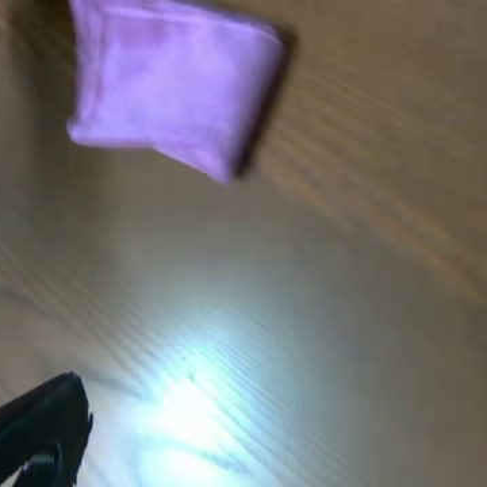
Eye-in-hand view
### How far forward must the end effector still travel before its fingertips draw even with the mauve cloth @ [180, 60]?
0.264 meters.

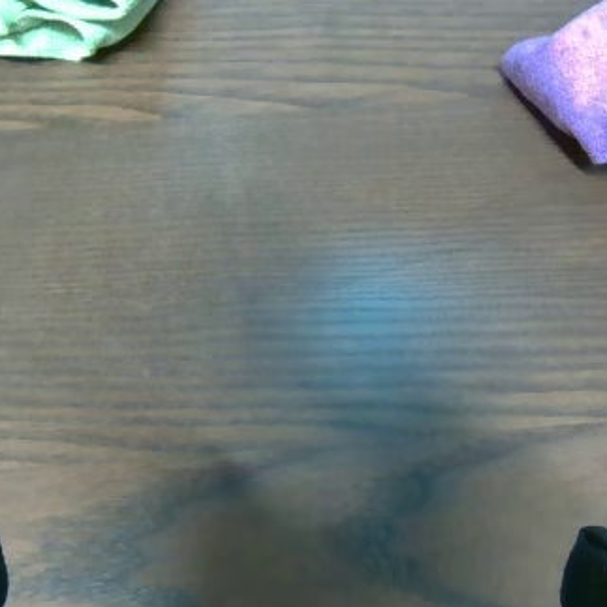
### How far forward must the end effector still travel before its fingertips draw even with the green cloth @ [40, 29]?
0.286 meters.

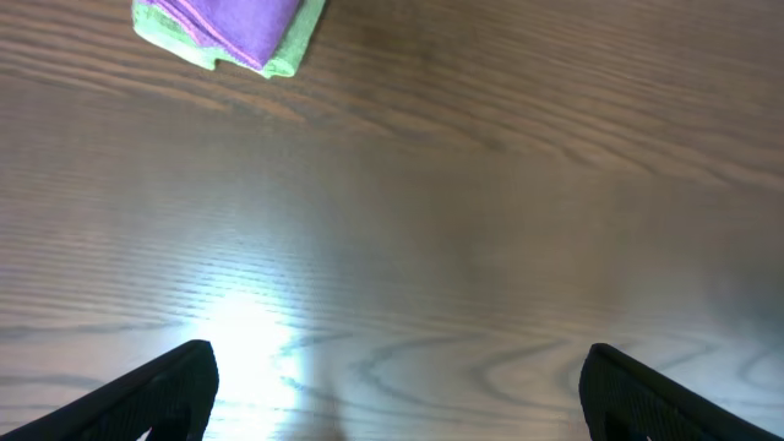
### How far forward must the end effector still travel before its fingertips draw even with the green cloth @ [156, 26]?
0.225 meters.

